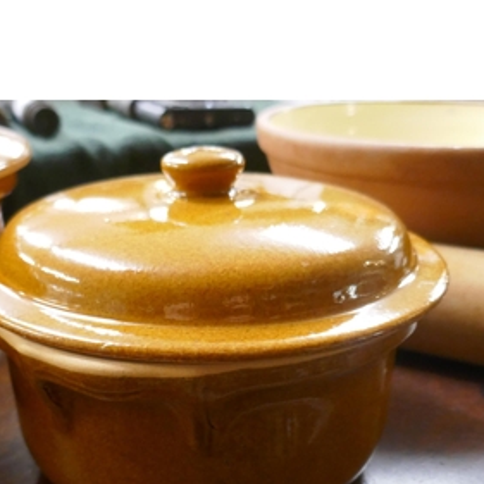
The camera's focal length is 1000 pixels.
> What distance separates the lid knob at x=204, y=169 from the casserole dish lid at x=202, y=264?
Approximately 6.1 cm.
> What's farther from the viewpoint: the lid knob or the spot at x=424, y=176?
The spot at x=424, y=176.
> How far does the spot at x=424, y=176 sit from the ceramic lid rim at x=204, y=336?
Approximately 23.4 cm.
